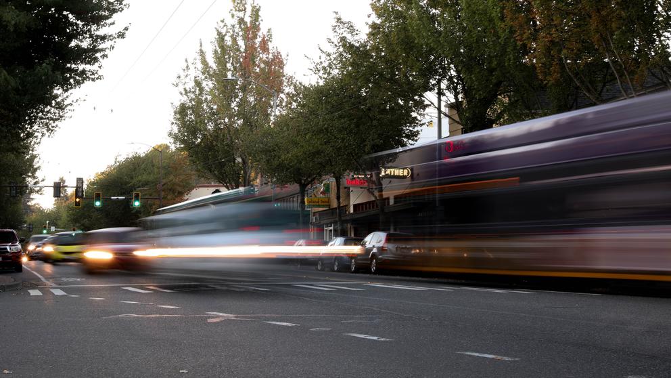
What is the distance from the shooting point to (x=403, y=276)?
1082 inches

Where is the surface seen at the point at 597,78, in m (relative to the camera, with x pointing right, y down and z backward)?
(9.44, -3.96, -27.48)

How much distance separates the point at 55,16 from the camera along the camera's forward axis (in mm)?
23188

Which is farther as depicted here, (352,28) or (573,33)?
(352,28)

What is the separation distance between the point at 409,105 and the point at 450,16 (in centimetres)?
594

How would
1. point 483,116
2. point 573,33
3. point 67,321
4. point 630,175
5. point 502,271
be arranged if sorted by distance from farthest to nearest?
point 483,116
point 573,33
point 502,271
point 630,175
point 67,321

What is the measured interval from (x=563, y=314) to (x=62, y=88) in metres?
18.9

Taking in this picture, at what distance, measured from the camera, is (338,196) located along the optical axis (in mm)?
43156

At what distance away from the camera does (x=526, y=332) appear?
9586 mm

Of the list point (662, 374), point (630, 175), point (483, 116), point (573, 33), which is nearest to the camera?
point (662, 374)

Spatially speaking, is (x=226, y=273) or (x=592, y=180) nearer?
(x=592, y=180)

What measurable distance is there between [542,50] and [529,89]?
544 centimetres

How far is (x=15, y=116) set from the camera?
85.1ft

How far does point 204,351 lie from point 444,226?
436 inches

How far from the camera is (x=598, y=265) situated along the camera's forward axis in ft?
47.5

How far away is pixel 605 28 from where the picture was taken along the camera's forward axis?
21.1 metres

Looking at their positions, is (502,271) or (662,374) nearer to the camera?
(662,374)

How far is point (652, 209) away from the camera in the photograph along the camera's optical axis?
44.4 ft

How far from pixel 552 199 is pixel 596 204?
1137 mm

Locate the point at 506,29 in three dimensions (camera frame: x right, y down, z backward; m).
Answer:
(5.71, -5.32, -25.50)

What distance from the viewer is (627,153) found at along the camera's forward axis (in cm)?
1415

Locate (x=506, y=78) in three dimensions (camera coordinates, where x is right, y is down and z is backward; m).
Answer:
(6.35, -4.11, -28.36)

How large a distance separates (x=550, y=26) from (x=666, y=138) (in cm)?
991
